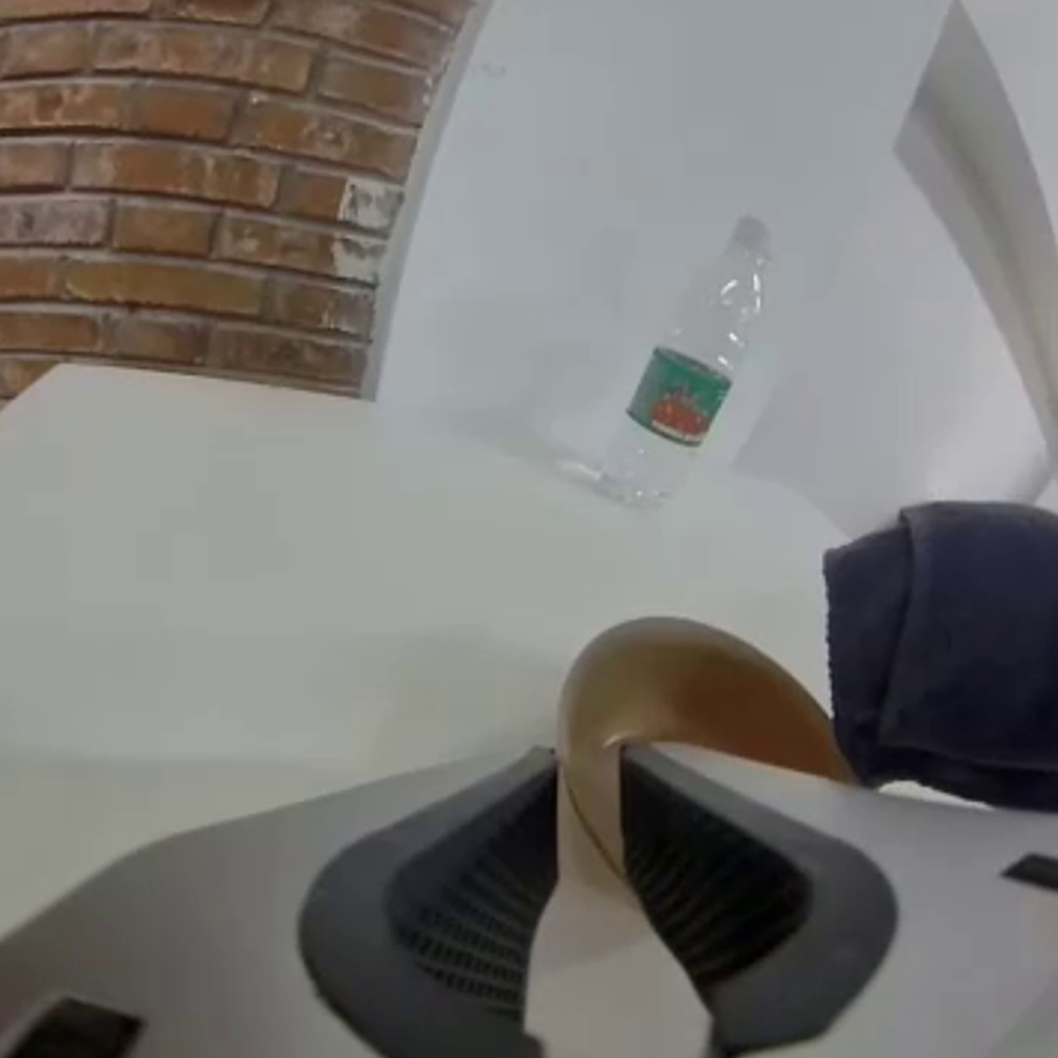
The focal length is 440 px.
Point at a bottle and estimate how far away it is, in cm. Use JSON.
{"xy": [678, 397], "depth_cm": 29.9}
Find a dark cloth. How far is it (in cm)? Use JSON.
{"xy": [955, 612], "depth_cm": 10.5}
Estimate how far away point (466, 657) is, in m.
0.18
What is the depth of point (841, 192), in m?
0.34
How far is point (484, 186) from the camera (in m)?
0.26
